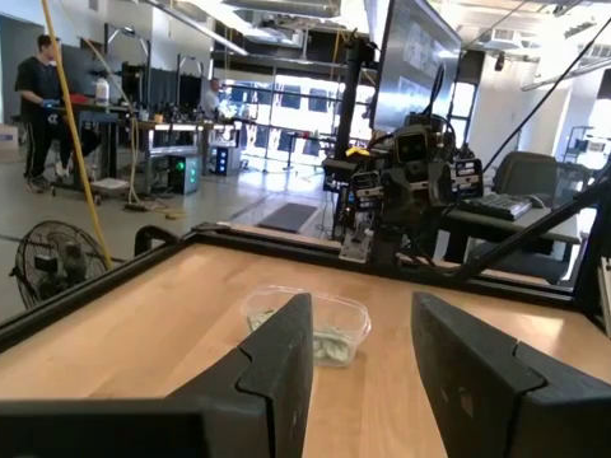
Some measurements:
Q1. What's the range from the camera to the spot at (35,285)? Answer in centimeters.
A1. 168

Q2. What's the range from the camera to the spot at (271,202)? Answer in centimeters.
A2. 468

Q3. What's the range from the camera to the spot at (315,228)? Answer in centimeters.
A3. 387

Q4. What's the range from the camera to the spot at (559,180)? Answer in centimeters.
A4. 245

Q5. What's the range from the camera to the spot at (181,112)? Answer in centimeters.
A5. 440

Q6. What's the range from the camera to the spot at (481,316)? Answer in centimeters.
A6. 63

